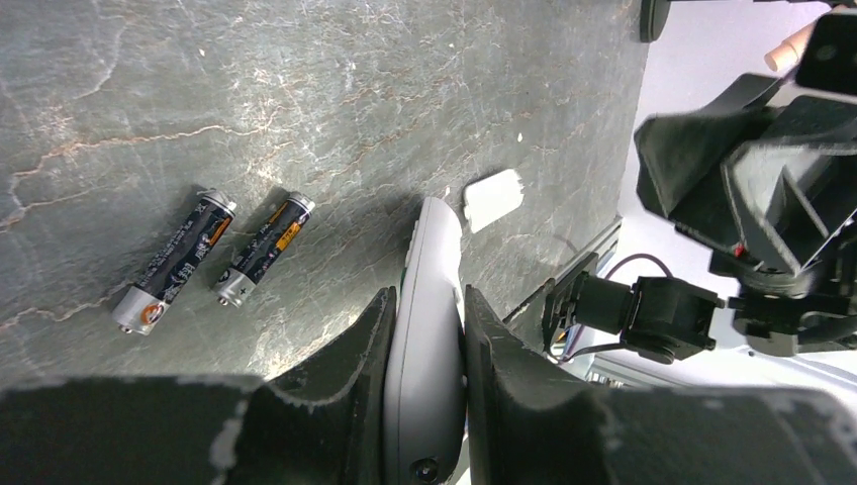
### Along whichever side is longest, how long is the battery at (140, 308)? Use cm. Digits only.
4.2

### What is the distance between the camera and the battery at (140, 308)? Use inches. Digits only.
4.3

